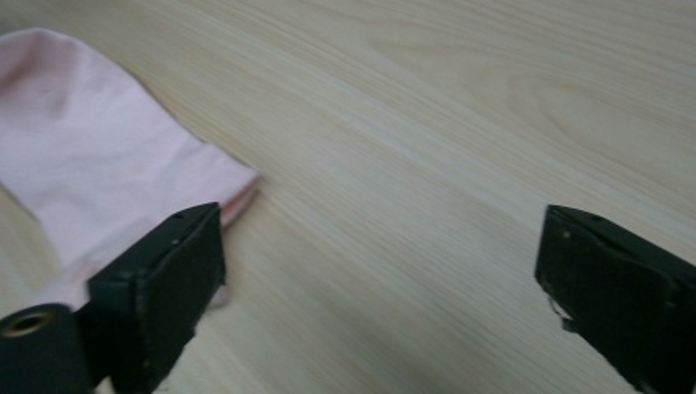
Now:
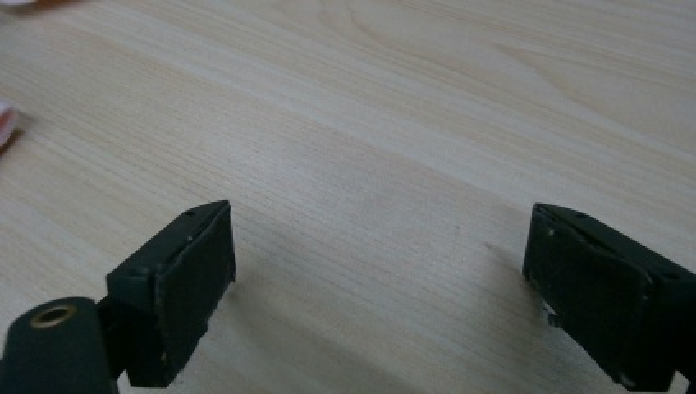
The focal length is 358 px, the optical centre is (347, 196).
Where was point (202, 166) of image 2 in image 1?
[409, 247]
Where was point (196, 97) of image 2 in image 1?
[398, 176]
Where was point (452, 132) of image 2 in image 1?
hidden
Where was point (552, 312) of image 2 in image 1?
on the gripper
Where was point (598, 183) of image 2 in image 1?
out of view
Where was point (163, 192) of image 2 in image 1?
[378, 267]
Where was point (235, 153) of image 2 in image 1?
[438, 239]
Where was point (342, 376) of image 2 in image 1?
out of view
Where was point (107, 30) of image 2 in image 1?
[315, 96]
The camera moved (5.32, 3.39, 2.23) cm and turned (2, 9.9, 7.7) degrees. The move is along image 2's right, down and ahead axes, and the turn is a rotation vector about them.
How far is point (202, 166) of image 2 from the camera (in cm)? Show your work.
Match in image 1: (409, 247)
Lens distortion: small
Corrected for the turn = (409, 247) rotated by (-2, -9.9, -7.7) degrees = (354, 254)
Disparity in x = 354 − 202 = 152 px
Pixels from centre = 354 − 347 = 7 px
Depth = (focal length × move right − pixels from centre × move ahead) / disparity = (358 × 5.32 − 7 × 2.23) / 152 = (1904.56 − 15.61) / 152 = 1888.95 / 152 = 12.4 cm
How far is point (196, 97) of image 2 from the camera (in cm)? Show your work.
Match in image 1: (398, 176)
Lens distortion: small
Corrected for the turn = (398, 176) rotated by (-2, -9.9, -7.7) degrees = (334, 186)
Disparity in x = 334 − 196 = 138 px
Pixels from centre = 334 − 347 = -13 px
Depth = (focal length × move right − pixels from centre × move ahead) / disparity = (358 × 5.32 − (-13) × 2.23) / 138 = (1904.56 − (-28.99)) / 138 = 1933.55 / 138 = 14.0 cm
